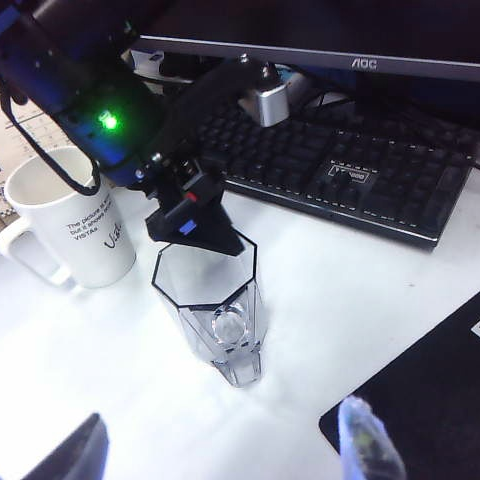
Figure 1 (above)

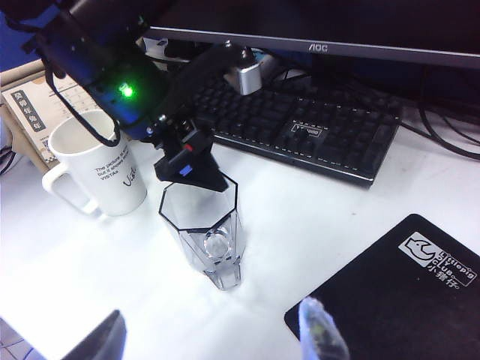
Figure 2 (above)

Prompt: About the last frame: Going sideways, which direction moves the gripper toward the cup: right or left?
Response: left

